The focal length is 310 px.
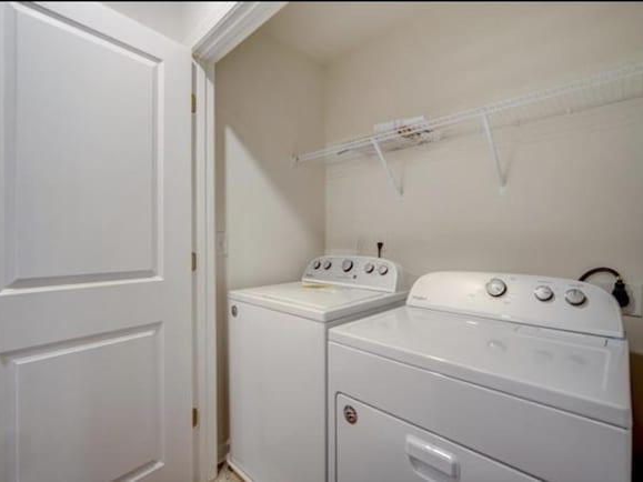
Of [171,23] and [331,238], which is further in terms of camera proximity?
[331,238]

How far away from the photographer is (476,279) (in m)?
1.33

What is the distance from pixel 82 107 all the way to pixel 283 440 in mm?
1431

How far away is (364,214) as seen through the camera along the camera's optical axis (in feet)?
6.44

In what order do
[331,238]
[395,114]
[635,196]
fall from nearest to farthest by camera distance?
[635,196]
[395,114]
[331,238]

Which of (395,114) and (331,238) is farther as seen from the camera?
(331,238)

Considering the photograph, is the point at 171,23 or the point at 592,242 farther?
the point at 592,242

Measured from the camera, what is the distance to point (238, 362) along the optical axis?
1515 mm

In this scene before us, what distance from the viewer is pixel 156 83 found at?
1.21m

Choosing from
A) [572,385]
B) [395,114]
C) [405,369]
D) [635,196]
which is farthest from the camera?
[395,114]

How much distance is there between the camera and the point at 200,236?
4.72 feet

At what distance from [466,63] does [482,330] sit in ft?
3.10

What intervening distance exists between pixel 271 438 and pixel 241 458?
32 cm

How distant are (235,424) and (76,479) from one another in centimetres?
64

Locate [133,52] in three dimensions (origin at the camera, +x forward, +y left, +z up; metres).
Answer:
(1.12, 0.69, 0.69)

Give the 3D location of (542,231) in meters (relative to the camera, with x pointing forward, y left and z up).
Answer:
(1.31, -0.92, 0.04)

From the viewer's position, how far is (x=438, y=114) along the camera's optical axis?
4.92 feet

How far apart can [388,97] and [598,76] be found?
0.84m

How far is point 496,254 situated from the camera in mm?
1449

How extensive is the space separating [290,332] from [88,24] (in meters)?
1.22

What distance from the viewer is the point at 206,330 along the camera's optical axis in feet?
4.83

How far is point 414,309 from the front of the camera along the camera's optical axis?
138 centimetres

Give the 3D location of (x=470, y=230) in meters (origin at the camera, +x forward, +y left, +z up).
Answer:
(1.53, -0.73, 0.05)
